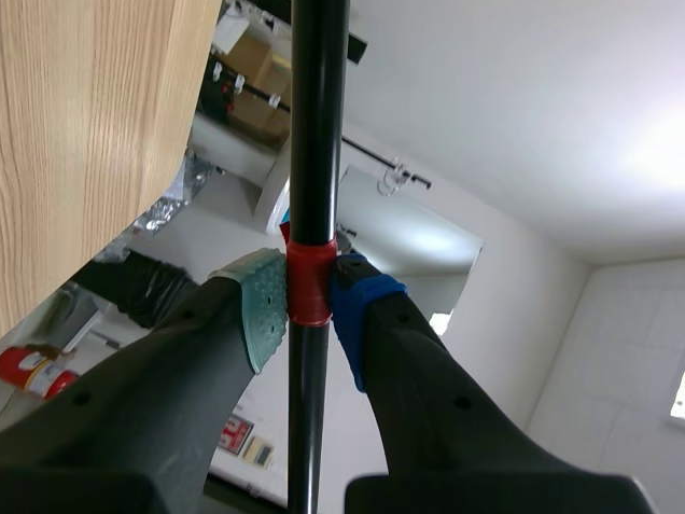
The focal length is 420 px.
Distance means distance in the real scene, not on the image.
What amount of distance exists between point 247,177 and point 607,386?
2.092 metres

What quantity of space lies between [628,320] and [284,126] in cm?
204.9

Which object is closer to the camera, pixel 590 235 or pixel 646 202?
pixel 646 202

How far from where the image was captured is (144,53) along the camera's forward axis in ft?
0.912

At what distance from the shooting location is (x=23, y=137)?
0.710ft

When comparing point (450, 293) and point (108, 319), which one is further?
point (450, 293)

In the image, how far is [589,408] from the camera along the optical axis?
83.66 inches

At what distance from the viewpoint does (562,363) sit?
2460mm

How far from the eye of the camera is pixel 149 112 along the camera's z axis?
1.066 ft

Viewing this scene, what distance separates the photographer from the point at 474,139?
1.989 meters

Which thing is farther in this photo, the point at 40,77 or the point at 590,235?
the point at 590,235

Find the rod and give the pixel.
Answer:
[317, 158]

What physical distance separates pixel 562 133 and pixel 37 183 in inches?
72.16

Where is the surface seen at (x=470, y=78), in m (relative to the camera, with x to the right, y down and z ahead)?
(0.500, -0.701, 1.628)

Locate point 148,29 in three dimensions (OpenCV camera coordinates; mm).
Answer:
(-125, -146, 268)

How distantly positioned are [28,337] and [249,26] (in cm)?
170.4

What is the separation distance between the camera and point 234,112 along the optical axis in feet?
6.844

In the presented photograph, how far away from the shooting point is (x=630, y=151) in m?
1.584
